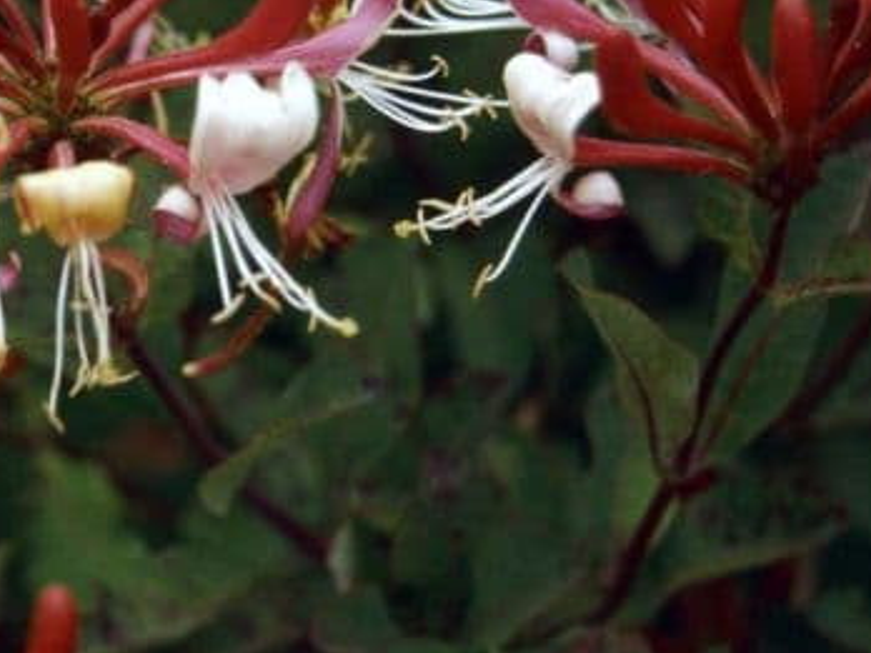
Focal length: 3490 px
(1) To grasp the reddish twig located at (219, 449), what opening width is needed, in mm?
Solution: It's about 3 millimeters across.
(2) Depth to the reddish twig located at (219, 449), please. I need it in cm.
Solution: 43.1 centimeters from the camera.
